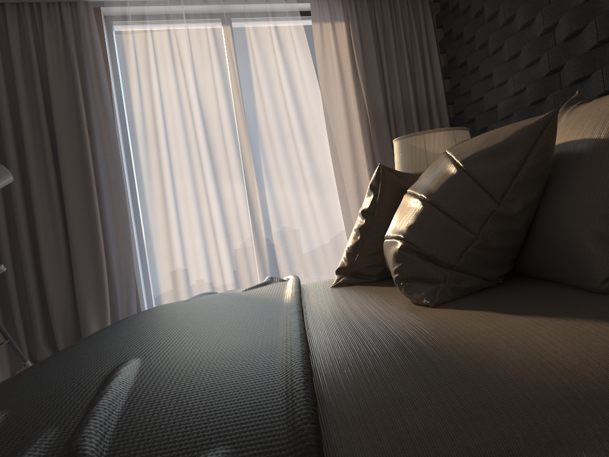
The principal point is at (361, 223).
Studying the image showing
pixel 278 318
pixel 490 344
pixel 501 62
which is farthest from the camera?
pixel 501 62

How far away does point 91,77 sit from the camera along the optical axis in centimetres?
343

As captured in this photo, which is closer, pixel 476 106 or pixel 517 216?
pixel 517 216

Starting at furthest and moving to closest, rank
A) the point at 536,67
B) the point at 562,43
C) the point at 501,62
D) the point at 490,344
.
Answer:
the point at 501,62 > the point at 536,67 > the point at 562,43 > the point at 490,344

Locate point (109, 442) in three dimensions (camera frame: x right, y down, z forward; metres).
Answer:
(-0.31, 0.27, 0.65)

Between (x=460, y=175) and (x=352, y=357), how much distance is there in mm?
569

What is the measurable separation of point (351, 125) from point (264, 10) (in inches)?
40.9

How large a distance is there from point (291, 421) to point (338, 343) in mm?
313

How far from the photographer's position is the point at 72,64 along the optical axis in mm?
3393

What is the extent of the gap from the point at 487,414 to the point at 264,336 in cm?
49

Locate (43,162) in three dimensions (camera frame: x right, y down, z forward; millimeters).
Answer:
(-2041, -387, 3349)

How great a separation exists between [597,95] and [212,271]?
2.64 meters

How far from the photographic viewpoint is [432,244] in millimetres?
1232

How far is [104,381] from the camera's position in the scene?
2.82ft

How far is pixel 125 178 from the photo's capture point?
139 inches

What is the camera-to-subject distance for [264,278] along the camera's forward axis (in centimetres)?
381

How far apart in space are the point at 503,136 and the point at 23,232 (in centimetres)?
318

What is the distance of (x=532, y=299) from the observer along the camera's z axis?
108 centimetres

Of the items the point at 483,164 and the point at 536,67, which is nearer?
the point at 483,164

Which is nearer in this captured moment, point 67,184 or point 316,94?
point 67,184

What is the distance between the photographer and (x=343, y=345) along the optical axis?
36.7 inches

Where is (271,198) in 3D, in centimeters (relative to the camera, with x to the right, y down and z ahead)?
(-66, -18, 384)

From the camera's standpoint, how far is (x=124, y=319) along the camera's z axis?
5.50 feet
